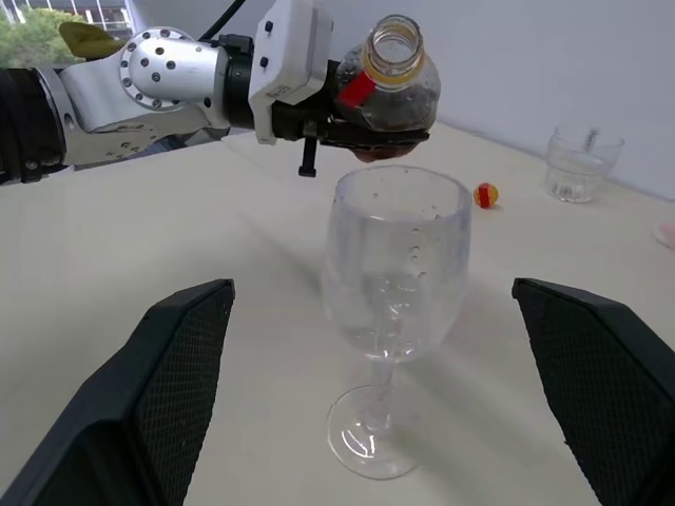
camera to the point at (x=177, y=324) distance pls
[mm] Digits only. 72
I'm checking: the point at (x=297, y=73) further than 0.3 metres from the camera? No.
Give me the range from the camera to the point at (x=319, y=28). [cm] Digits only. 21.9
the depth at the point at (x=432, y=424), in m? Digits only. 0.274
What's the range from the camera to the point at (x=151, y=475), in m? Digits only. 0.062
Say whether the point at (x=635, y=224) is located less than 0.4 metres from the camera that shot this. No.
